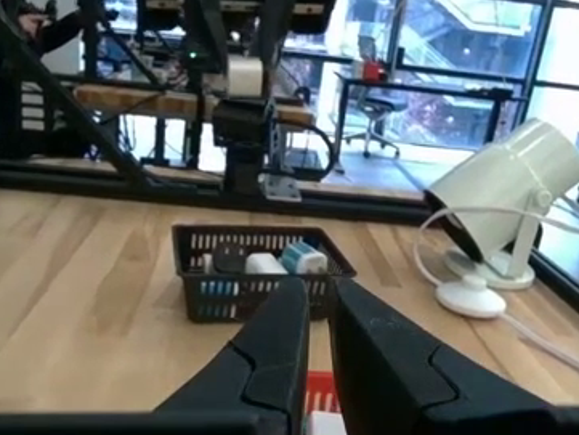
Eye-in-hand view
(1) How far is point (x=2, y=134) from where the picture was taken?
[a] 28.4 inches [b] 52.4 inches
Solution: a
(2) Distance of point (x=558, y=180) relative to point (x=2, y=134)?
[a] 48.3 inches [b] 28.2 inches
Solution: b
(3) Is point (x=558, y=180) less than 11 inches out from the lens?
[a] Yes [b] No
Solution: b
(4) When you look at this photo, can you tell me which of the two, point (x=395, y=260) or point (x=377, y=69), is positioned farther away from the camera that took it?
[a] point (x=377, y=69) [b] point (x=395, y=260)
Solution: a
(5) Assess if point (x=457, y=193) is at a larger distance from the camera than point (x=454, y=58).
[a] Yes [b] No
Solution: b
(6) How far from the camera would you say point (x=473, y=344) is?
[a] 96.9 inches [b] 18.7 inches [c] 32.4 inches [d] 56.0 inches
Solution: b
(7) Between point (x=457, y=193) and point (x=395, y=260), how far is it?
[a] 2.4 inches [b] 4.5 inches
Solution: b
